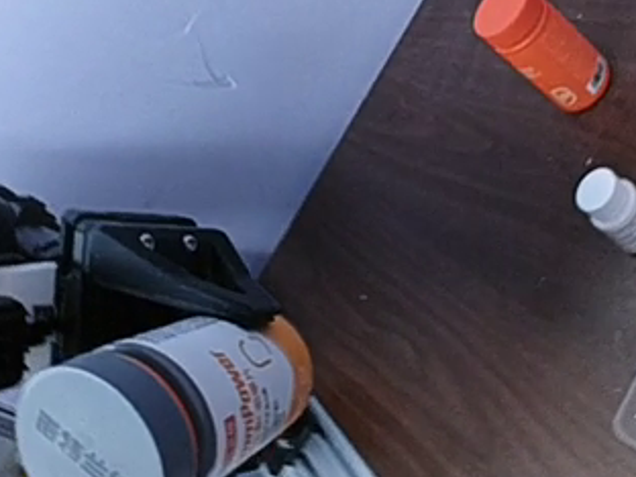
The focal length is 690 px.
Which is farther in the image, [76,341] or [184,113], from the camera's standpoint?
[184,113]

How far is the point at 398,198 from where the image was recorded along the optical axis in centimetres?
65.7

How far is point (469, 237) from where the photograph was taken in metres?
0.55

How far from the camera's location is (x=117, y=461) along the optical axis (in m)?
0.17

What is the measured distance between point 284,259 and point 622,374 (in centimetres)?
46.1

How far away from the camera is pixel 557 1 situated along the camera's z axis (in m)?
0.58

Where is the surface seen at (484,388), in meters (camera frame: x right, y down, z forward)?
(0.116, 0.107, 0.473)

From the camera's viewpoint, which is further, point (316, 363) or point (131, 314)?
point (316, 363)

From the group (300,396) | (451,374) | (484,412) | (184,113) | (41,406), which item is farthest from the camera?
(184,113)

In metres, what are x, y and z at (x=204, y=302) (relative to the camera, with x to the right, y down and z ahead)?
(-0.040, 0.023, 0.240)

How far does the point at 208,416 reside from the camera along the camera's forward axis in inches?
7.36

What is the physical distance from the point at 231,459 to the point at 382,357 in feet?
1.28

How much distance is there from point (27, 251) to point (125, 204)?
47.2 cm

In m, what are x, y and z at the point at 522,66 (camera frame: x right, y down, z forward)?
(0.149, -0.123, 0.475)

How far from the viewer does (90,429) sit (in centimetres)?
17.0

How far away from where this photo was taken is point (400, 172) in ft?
2.21

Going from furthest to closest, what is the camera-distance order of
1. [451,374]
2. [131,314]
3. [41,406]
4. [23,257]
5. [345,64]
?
1. [345,64]
2. [451,374]
3. [23,257]
4. [131,314]
5. [41,406]

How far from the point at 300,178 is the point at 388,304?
12.02 inches

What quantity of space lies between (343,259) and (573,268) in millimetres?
281

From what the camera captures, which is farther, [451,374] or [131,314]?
[451,374]

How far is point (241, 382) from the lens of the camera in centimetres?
20.9

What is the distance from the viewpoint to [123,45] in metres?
0.73

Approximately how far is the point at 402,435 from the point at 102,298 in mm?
315
